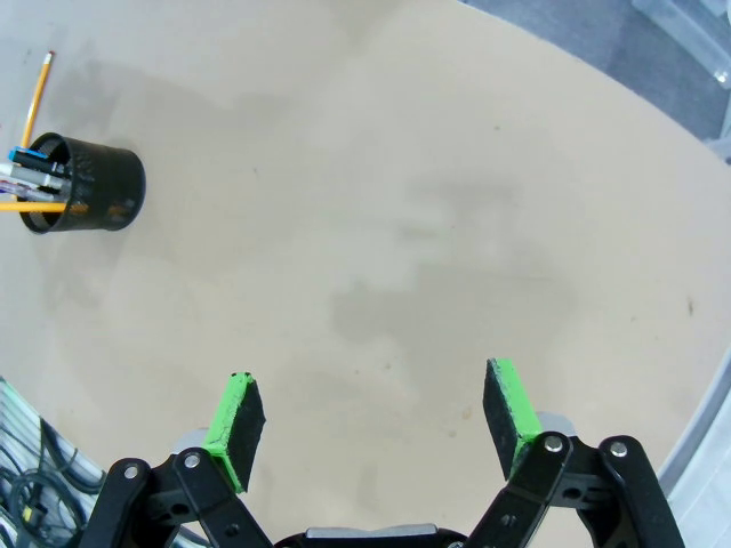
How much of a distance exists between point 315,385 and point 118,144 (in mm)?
300

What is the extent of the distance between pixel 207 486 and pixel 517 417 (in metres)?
0.08

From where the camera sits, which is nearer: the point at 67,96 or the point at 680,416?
the point at 680,416

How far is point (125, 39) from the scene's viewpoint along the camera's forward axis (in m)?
0.33

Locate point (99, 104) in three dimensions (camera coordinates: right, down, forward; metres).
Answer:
(-0.276, -0.184, 0.340)

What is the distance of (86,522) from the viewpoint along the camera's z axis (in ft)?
1.89

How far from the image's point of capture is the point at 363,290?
0.33m

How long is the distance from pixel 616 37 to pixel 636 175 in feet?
3.93

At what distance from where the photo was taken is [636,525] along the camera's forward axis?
0.06m

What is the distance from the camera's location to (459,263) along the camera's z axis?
0.32 meters

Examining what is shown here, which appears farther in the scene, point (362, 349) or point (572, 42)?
point (572, 42)

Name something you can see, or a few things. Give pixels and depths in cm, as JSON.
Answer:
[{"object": "holder", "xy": [91, 182], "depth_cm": 27.0}]

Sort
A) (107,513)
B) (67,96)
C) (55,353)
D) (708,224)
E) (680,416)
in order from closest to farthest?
(107,513), (708,224), (680,416), (67,96), (55,353)

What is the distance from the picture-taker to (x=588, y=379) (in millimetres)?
315

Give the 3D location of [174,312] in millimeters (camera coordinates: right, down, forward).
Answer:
(-176, 28, 352)

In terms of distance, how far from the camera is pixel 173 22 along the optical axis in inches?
12.65

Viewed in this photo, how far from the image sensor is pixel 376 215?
1.052 ft

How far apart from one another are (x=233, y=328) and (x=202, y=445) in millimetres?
257
